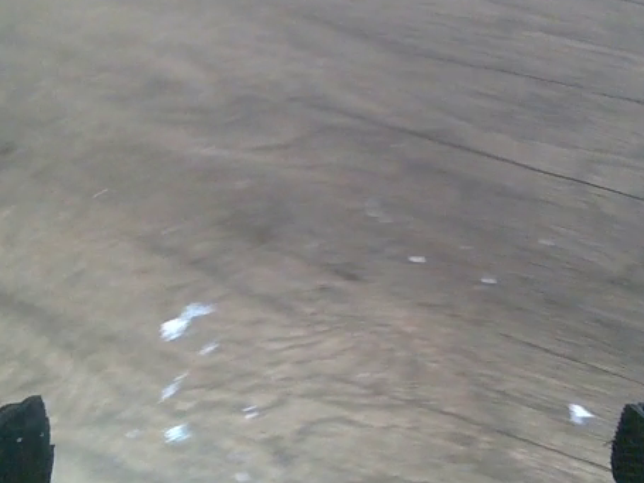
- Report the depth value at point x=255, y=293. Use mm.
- It's 243 millimeters away.
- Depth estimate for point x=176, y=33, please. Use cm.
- 27.2 centimeters or so.
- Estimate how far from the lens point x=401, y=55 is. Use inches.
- Point x=401, y=55 sits about 10.6 inches away.
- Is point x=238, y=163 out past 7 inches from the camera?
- Yep.
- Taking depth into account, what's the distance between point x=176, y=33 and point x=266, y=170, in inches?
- roughly 3.3 inches
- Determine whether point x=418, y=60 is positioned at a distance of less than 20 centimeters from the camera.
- Nope.
